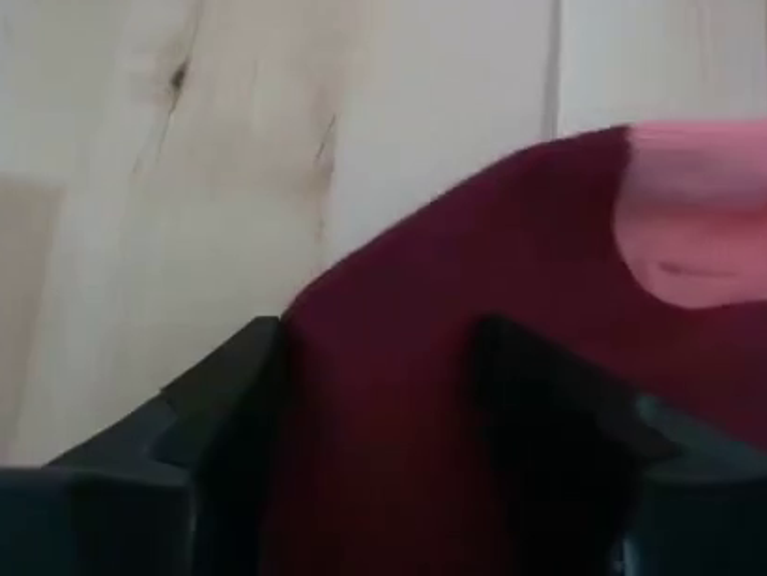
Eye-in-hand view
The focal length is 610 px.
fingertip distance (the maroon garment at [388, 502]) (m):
0.026
